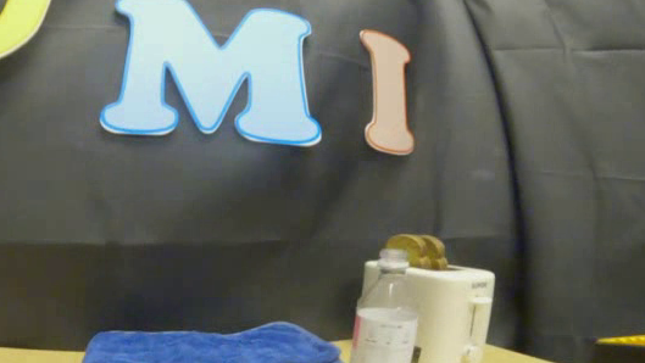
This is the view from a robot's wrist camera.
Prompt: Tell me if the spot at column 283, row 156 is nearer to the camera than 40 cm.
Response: No

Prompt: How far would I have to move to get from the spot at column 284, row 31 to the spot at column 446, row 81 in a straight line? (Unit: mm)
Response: 449 mm

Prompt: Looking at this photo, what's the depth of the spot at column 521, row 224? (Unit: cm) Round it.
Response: 92 cm

